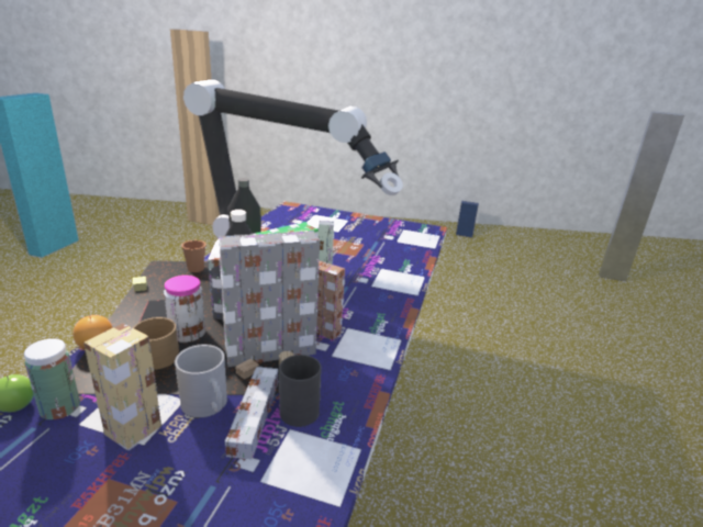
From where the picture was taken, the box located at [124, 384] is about 31.2 in away.
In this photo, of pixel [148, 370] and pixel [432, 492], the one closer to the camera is pixel [148, 370].
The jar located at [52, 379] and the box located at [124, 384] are 6.6 in apart.
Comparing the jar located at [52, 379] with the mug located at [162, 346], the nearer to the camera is the jar.
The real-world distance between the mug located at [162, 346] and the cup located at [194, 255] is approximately 17.6 in.
